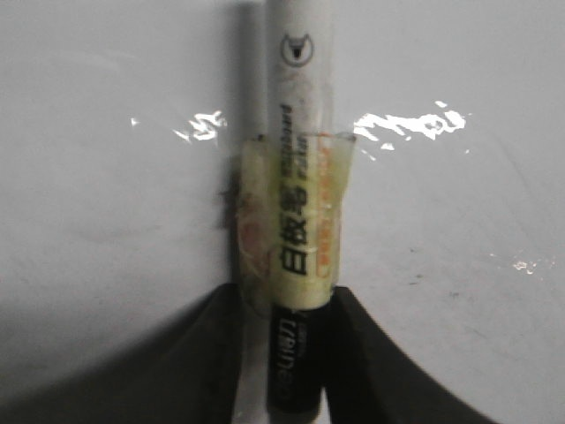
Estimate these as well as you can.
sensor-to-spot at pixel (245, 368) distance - 12.2 cm
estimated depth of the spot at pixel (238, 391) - 12.5 cm
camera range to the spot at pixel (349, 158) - 12.3 cm
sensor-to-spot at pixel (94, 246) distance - 11.0 cm
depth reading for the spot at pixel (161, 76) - 10.7 cm
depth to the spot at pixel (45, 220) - 10.5 cm
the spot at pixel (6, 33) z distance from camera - 9.3 cm
